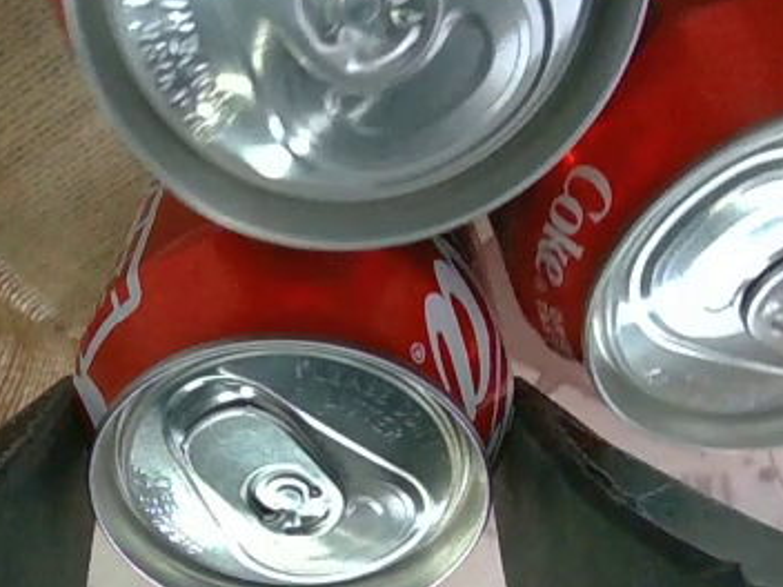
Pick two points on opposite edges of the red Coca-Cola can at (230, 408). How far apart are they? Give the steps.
Physical size ~ 5.6 cm
Endpoints: (77, 382), (489, 453)
Apparent size = sqrt((489 - 77)**2 + (453 - 382)**2) = 418 px
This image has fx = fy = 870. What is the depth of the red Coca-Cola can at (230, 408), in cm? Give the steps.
Distance from the camera = focal length * physical size / apparent size = 870 * 5.6 / 418 = 11.7 cm
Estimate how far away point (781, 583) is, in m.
0.065
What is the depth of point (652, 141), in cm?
9.5
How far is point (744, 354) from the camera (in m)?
0.110
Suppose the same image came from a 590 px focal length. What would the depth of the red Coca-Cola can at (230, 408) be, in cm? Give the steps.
Distance from the camera = focal length * physical size / apparent size = 590 * 5.6 / 418 = 7.9 cm
